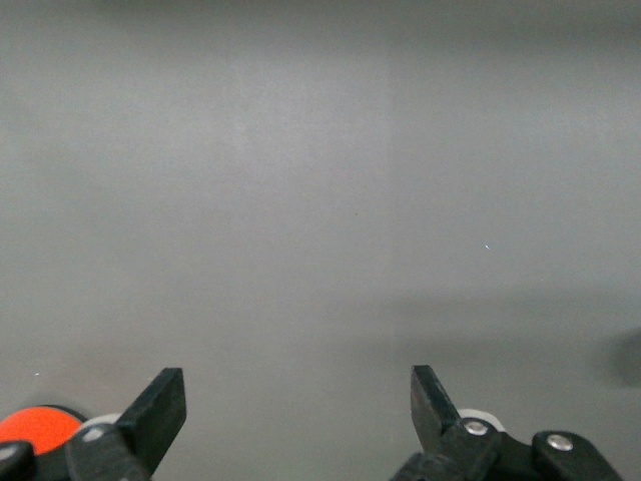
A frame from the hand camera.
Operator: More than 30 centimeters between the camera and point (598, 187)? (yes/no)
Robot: Yes.
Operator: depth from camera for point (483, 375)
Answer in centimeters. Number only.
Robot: 56.9
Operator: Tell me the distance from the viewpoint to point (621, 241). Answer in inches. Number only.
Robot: 21.0
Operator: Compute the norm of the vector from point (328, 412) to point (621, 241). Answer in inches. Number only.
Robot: 19.2
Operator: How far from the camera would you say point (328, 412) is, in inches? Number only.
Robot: 23.3
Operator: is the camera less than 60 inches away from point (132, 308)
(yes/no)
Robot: Yes.
